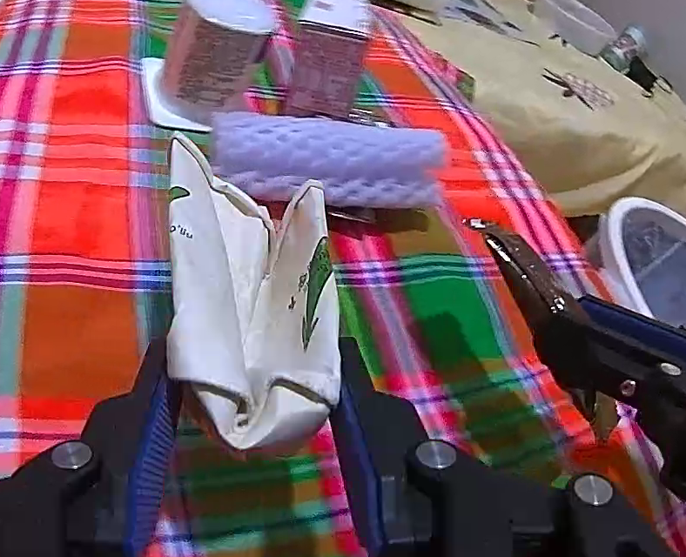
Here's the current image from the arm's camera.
- Work out how far the surface at 131,265 is from the surface at 123,2. Give it in centimetres. Reply in plain English.
- The distance of the surface at 131,265 from the surface at 123,2 is about 22.7 cm.
- Say which is more distant from the camera: the surface at 84,150 or the surface at 292,525. Reply in plain English.
- Between the surface at 84,150 and the surface at 292,525, the one lying at greater depth is the surface at 84,150.
- how far between the surface at 220,97 and the surface at 84,150
Give it in centimetres. Reply in plain English.
- The distance from the surface at 220,97 to the surface at 84,150 is 7.4 cm.
- Tell me the distance from the viewpoint to the surface at 131,265. Give it in centimetres. Reply in plain English.
- From the viewpoint of this photo, the surface at 131,265 is 19.3 cm away.
- Straight-line distance, the surface at 280,55 to the surface at 139,138 (centimetres)? Reply in plain English.
- The distance from the surface at 280,55 to the surface at 139,138 is 13.9 cm.
